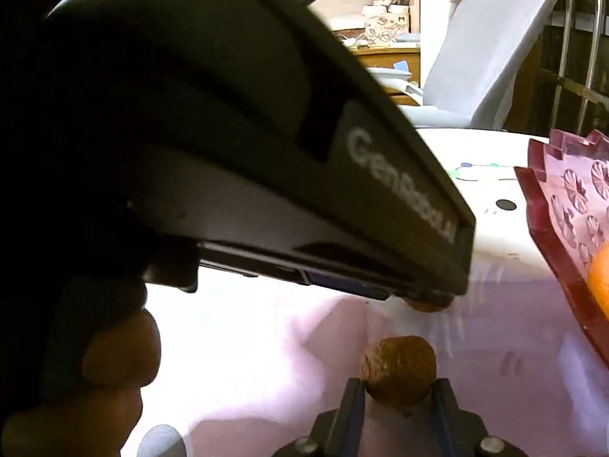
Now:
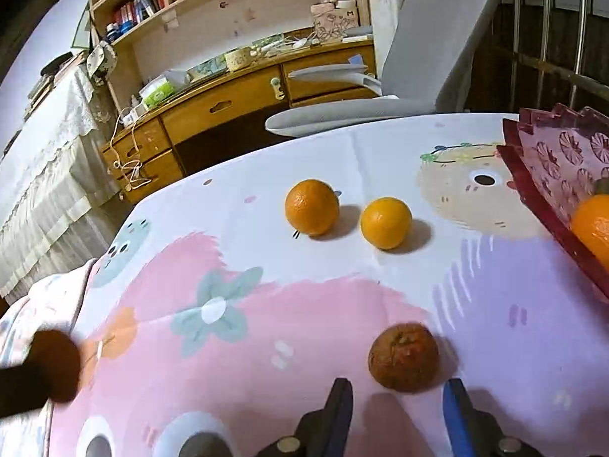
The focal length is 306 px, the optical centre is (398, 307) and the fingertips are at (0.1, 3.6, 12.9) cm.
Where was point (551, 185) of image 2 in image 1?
[575, 220]
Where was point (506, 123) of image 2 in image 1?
[532, 144]
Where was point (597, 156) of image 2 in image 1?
out of view
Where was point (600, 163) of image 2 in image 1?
out of view
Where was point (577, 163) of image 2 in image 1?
[608, 198]
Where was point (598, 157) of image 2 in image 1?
out of view
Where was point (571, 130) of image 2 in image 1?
[605, 162]
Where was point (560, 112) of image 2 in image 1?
[596, 139]
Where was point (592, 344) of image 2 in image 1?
[591, 408]
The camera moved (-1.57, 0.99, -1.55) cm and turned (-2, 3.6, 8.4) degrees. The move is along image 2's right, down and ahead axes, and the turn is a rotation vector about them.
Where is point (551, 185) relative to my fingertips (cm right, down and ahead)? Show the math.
In image 1: (575, 220)
Lens distortion: too large to triangulate
Depth ≈ 16.5 cm
Right of the camera ≈ 9.7 cm
Down from the camera ≈ -7.7 cm
From the fingertips = (right, down, depth) - fingertips = (9.7, -7.7, 16.5) - (0.1, 3.6, 12.9) = (9.6, -11.3, 3.6) cm
Is that point where the fingertips would close? no
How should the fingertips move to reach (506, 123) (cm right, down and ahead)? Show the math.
In image 1: (532, 144)
Lens distortion: too large to triangulate
Depth ≈ 15.2 cm
Right of the camera ≈ 6.5 cm
Down from the camera ≈ -11.1 cm
From the fingertips = (right, down, depth) - fingertips = (6.5, -11.1, 15.2) - (0.1, 3.6, 12.9) = (6.4, -14.7, 2.3) cm
Is that point where the fingertips would close? no
